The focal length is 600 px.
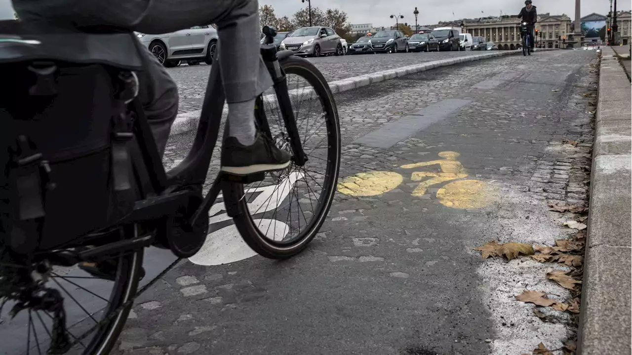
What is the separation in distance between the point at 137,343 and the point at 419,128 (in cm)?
501

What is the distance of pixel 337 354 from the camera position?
208 centimetres

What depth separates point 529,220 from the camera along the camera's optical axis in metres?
3.46

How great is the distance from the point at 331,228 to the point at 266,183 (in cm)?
53

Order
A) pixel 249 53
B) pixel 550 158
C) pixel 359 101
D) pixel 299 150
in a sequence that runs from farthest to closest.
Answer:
pixel 359 101 → pixel 550 158 → pixel 299 150 → pixel 249 53

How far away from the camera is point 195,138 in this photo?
91.3 inches

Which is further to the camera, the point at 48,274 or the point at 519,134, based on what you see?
the point at 519,134

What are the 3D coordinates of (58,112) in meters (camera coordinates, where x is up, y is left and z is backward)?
(0.16, 0.62, -1.43)

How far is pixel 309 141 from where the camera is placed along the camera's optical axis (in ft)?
10.4

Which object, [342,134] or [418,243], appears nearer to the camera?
[418,243]

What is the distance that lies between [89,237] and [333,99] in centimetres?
184

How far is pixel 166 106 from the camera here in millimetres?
2004

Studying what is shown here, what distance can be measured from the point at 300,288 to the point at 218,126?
826mm

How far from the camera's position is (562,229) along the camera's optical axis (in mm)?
3279

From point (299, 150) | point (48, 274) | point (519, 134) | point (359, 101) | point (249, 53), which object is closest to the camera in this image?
point (48, 274)

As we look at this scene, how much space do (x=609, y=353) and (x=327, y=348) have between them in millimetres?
912

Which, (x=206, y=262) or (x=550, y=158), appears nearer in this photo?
(x=206, y=262)

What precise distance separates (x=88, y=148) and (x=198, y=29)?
1751cm

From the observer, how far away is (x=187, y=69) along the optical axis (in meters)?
15.7

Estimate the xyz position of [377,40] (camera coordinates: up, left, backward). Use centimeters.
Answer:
(882, -399, -3838)

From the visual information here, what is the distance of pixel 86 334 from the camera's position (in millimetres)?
1858

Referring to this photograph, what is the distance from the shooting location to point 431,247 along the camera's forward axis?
3.09 meters

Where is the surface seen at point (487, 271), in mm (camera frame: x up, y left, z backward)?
(-438, -801, -2777)
